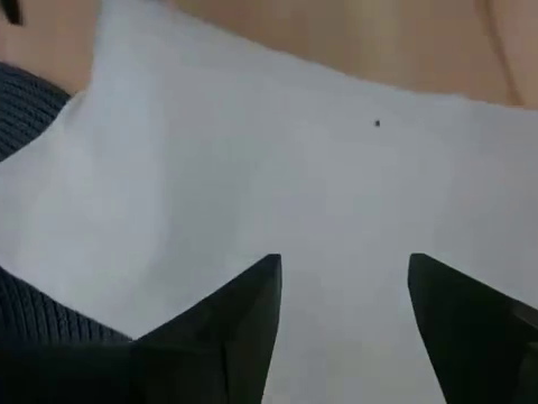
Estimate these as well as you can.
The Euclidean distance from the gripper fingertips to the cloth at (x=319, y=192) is six centimetres.
